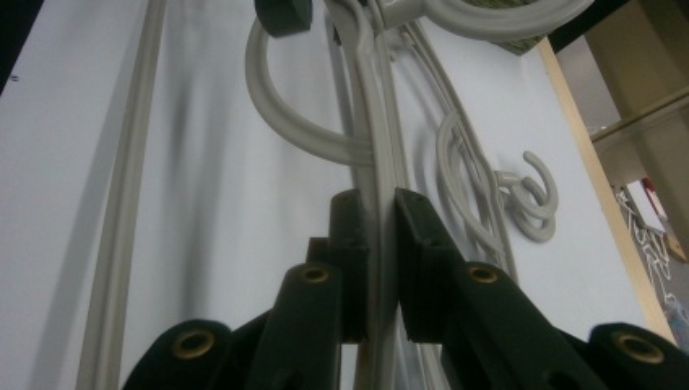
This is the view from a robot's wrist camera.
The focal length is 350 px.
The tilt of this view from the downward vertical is 38 deg.
